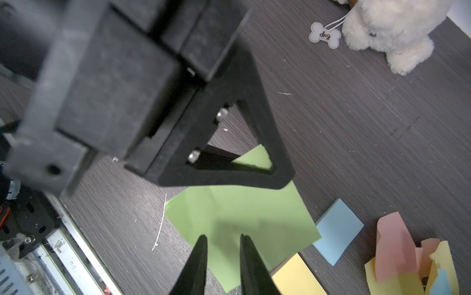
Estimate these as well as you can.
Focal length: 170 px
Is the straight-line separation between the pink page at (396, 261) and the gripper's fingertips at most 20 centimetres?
no
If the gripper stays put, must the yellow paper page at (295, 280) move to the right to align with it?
no
